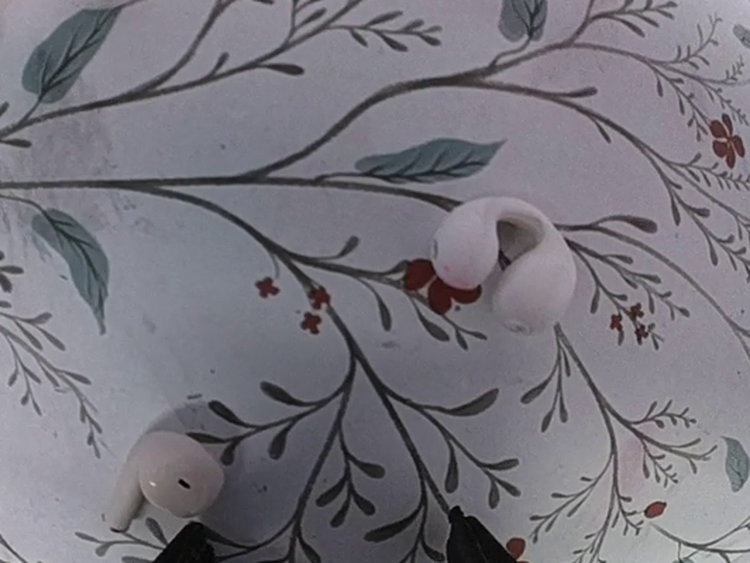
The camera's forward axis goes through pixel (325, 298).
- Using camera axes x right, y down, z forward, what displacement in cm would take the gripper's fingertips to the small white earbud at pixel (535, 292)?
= (3.5, -5.3, -1.5)
